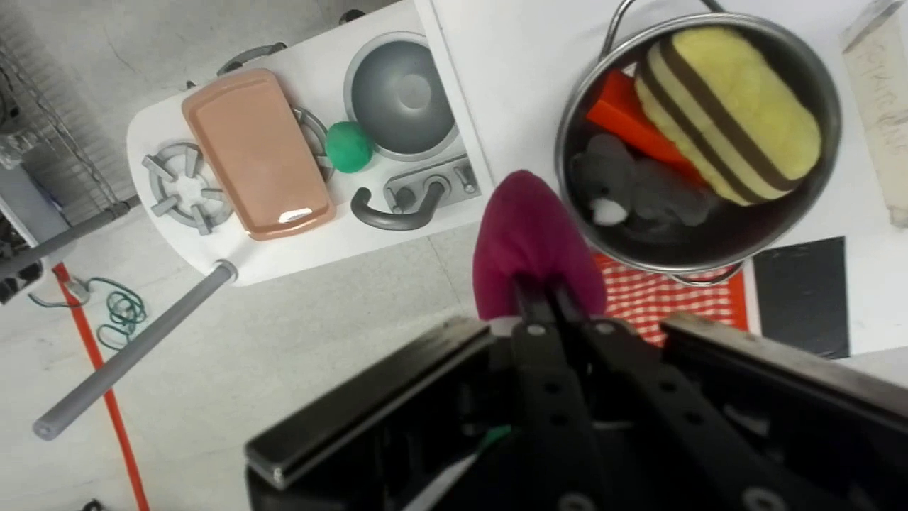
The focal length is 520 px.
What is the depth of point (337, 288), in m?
1.37
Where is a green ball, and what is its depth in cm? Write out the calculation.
Pixel: (348, 143)
Opposite edges: (332, 125), (362, 167)
Apparent size = √((362 − 332)² + (167 − 125)²) = 52 px
True size ≈ 6.6 cm
Depth = focal length × true size ÷ apparent size = 520 × 6.6 ÷ 52 = 66.0 cm
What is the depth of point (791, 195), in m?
0.24
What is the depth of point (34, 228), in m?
1.22
